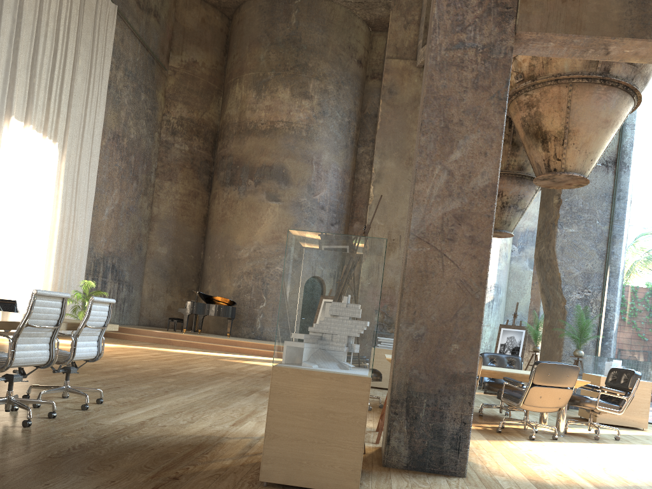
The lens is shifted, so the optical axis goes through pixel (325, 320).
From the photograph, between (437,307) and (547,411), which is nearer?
(437,307)

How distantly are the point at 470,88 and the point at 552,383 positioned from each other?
11.2 ft

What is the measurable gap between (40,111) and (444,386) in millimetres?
11645

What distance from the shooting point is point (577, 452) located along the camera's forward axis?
5.75 m

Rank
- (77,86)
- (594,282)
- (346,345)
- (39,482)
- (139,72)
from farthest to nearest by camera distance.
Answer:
(346,345), (139,72), (77,86), (594,282), (39,482)

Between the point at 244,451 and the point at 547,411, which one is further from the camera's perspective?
the point at 547,411

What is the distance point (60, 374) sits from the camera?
23.6 feet

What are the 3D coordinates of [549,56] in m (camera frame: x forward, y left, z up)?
(4.43, -1.77, 2.09)

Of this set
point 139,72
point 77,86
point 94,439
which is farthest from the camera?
point 139,72

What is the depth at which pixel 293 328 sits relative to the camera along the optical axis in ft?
146

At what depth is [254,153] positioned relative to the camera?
59.4ft

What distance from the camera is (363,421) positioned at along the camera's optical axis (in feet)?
10.7

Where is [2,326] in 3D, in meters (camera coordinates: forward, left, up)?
(4.11, 2.37, -0.05)

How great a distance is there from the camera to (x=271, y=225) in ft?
58.9

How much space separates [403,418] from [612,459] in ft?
9.06

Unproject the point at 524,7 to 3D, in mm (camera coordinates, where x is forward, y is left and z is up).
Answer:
(4150, -1471, 2320)

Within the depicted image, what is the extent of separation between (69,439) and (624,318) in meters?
29.9

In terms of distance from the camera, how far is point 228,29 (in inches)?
788

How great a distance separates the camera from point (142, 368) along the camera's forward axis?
8.94 metres

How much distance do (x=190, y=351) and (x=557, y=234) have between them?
8.73 meters

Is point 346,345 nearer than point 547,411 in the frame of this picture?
No

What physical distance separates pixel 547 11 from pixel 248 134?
15.2 m

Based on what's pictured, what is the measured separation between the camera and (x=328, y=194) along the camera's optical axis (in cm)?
1854
